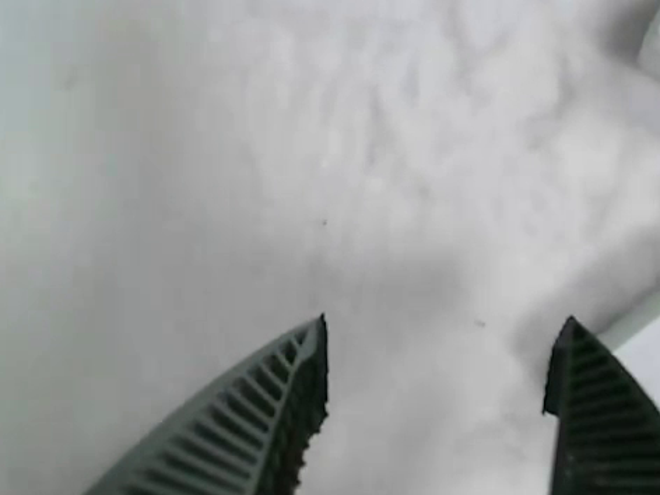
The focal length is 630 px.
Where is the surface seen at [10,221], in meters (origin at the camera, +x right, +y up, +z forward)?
(-0.097, 0.008, 0.199)

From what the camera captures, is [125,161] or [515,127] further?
[125,161]

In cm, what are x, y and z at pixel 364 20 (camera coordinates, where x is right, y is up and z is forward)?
(1.0, 6.3, 17.4)

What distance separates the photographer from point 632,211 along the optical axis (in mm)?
150

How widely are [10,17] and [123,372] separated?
121mm

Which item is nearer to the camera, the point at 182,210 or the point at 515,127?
the point at 515,127

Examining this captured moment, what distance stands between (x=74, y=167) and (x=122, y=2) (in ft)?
0.174

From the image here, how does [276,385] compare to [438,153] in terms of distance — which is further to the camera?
[438,153]

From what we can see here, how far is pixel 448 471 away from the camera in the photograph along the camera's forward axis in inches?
6.14

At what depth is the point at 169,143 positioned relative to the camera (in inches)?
7.34

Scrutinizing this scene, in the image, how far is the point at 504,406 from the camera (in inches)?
6.06

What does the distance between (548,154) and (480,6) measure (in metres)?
0.045

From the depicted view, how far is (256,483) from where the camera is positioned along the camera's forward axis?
8.7cm

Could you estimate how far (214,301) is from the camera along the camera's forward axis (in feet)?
0.582

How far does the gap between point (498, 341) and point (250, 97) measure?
96 mm

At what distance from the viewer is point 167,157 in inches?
7.33

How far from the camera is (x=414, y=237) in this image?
0.164 metres

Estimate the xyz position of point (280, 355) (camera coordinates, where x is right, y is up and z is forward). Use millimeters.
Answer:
(-9, -19, 113)

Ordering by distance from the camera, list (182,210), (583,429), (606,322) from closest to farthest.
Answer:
(583,429) < (606,322) < (182,210)

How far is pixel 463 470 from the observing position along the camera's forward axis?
15.5 centimetres

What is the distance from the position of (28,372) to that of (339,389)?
0.307ft

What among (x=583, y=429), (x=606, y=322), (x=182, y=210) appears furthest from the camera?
(x=182, y=210)

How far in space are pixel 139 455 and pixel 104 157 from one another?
12.1 centimetres
